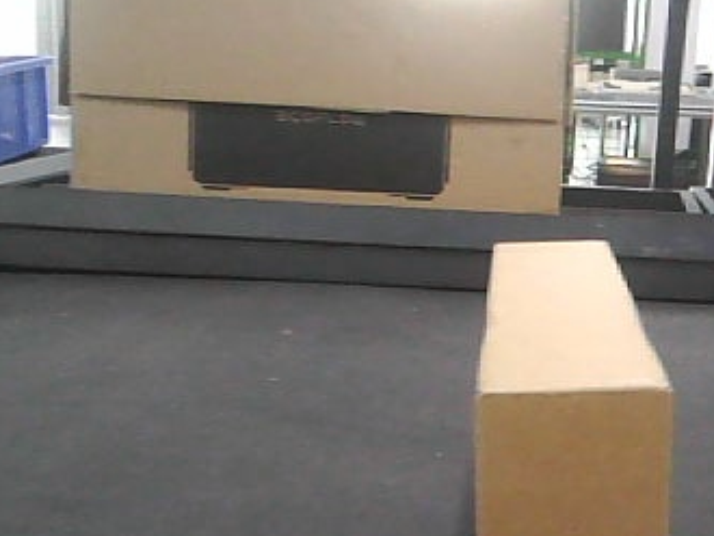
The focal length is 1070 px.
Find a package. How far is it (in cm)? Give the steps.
Pixel: (223, 78)
Opposite edges: (73, 71), (566, 97)
Apparent size = √((566 − 73)² + (97 − 71)²) = 494 px
Physical size ≈ 46.2 cm
Depth = focal length × physical size ÷ apparent size = 1070 × 46.2 ÷ 494 = 100.1 cm
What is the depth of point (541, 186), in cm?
102.8
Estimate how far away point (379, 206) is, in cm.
100.6
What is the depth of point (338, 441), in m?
0.648
